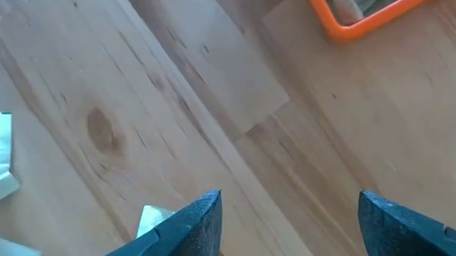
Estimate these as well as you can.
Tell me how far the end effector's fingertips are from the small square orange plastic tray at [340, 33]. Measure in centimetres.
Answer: ~6.7 centimeters
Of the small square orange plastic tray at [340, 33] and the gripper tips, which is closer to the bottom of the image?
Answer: the gripper tips
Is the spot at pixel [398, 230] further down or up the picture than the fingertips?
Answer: down
